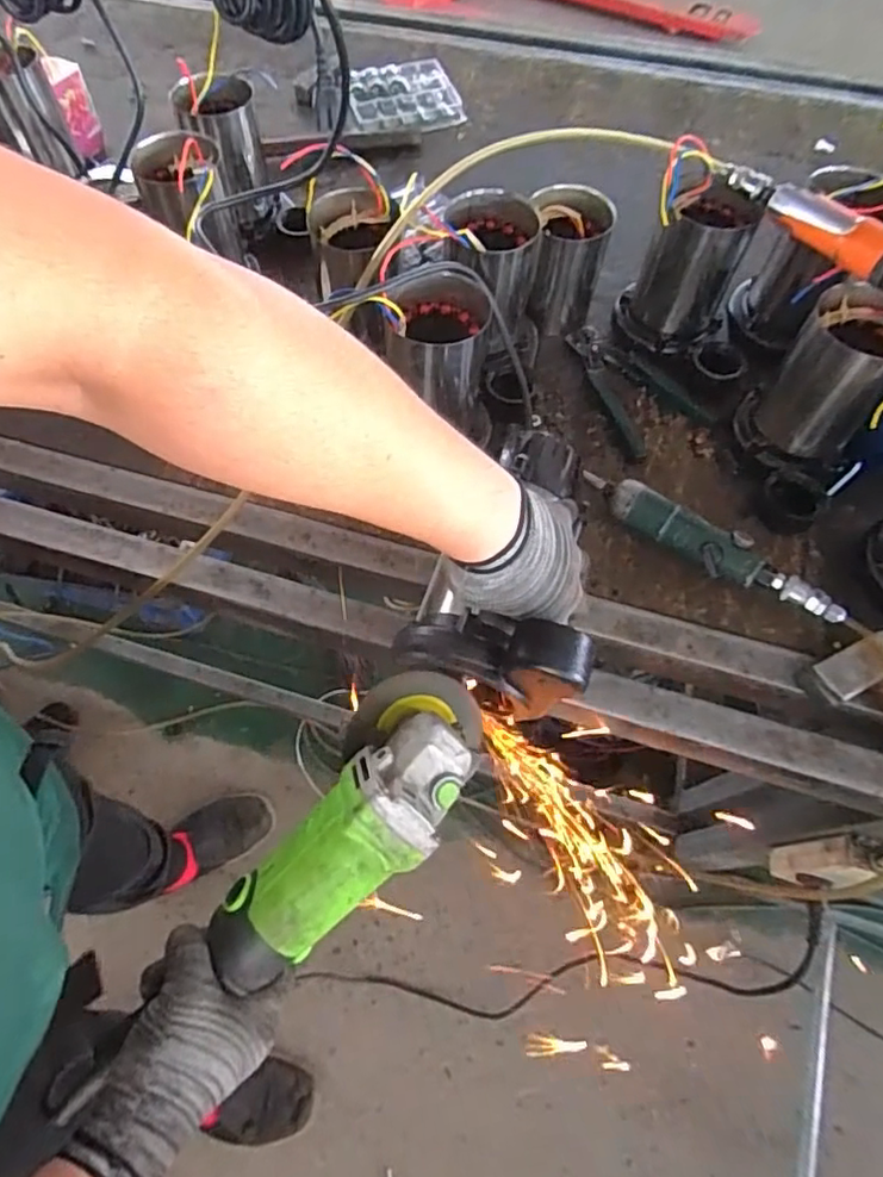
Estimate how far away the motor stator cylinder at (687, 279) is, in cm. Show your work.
Opposite edges: (731, 191), (645, 349)
Real span ≈ 19.1 cm
Span in the image = √((731 - 645)² + (349 - 191)²) = 180 px
Focal length ≈ 680 px
Depth = focal length · real span / span in the image = 680 · 19.1 / 180 = 72.2 cm
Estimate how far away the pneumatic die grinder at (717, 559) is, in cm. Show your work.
Opposite edges: (582, 473), (844, 625)
Real span ≈ 27.8 cm
Span in the image = √((844 - 582)² + (625 - 473)²) = 303 px
Depth = focal length · real span / span in the image = 680 · 27.8 / 303 = 62.4 cm
